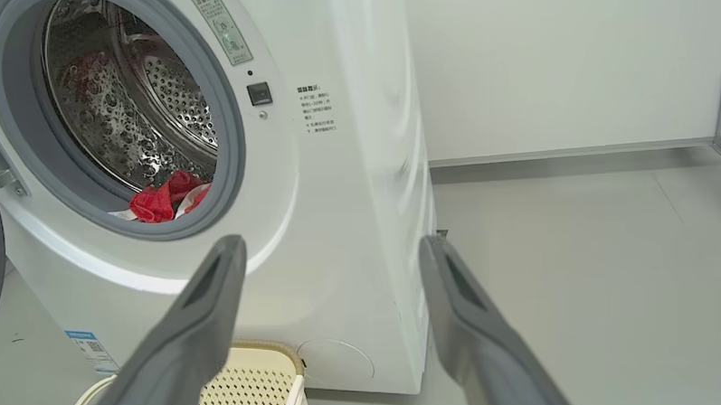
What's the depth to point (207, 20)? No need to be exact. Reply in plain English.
Point (207, 20) sits 40 cm from the camera.
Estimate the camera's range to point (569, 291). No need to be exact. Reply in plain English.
The z-distance from the camera to point (569, 291) is 76 cm.
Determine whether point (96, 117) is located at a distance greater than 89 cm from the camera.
no
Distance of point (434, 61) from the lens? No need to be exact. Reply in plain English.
From the viewpoint of this photo, point (434, 61) is 99 cm away.
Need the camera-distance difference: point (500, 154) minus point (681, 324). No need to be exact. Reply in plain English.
The offset in depth of point (500, 154) relative to point (681, 324) is 40 cm.
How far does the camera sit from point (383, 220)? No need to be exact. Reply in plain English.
Point (383, 220) sits 47 cm from the camera.
